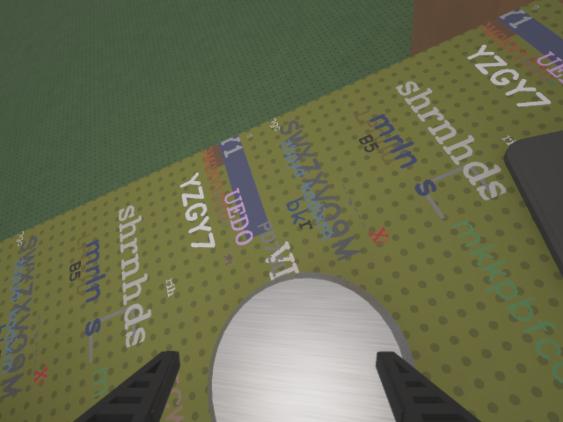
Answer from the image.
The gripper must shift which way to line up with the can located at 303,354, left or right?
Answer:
right
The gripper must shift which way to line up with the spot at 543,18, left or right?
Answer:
right
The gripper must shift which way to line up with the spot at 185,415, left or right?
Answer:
left
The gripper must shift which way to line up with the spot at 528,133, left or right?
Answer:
right
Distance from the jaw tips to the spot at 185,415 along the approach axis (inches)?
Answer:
1.2 inches
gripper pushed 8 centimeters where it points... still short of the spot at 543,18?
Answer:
yes
